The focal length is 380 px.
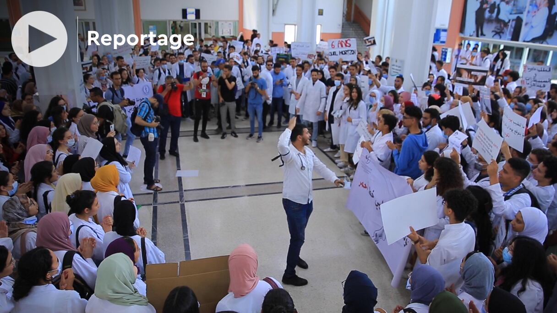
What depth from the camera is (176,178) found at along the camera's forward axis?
271 inches

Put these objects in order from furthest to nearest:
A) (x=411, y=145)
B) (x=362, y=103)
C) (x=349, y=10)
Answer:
(x=349, y=10) → (x=362, y=103) → (x=411, y=145)

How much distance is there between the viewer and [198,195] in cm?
620

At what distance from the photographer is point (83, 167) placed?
384 centimetres

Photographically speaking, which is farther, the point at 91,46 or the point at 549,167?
the point at 91,46

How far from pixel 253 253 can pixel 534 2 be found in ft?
46.1

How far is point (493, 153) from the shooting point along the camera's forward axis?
3.88 m

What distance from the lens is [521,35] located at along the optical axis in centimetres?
1291

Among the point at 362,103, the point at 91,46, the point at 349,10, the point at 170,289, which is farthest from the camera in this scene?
the point at 349,10

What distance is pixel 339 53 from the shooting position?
9492mm

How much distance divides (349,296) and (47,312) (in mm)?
1833

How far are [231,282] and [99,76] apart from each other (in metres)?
8.00

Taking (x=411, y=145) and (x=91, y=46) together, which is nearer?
(x=411, y=145)

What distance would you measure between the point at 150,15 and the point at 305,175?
22459mm

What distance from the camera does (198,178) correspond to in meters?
6.88

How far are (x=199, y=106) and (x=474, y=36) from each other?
12918 mm

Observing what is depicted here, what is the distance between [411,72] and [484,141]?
17.2 ft

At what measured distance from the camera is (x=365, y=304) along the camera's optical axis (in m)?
2.26

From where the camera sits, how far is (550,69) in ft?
23.2

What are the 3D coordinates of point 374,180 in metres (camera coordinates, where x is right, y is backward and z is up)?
(1.18, -4.60, -0.30)

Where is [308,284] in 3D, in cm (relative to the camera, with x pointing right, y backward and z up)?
(33, -412, -141)

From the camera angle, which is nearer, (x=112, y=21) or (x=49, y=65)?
(x=49, y=65)

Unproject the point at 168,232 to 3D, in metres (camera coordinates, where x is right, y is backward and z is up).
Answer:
(-1.49, -5.09, -1.03)
